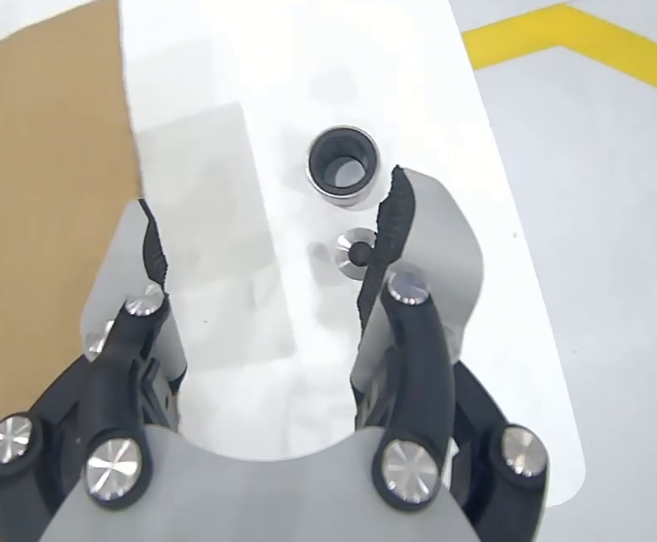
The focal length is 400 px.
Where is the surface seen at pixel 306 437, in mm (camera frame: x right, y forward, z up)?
(-21, 355, -140)

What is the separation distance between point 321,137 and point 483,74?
0.792m

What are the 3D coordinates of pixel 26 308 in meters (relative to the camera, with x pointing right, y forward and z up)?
(-0.163, 0.197, -0.022)

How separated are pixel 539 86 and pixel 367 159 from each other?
0.820 meters

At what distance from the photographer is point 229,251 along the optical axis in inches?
13.77

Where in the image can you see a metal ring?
[342, 173]

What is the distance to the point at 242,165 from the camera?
13.49 inches

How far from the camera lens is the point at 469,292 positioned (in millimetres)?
90

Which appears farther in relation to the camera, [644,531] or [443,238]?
[644,531]

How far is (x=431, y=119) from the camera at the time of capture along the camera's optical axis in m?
0.324

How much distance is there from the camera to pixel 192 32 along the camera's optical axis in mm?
336

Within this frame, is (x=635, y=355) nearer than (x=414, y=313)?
No

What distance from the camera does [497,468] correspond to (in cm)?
7.6

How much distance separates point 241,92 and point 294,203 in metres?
0.117

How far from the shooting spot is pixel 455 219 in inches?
3.82

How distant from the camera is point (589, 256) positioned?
0.876 metres

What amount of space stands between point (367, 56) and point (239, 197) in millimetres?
171

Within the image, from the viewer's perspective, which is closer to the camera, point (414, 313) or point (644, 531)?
point (414, 313)
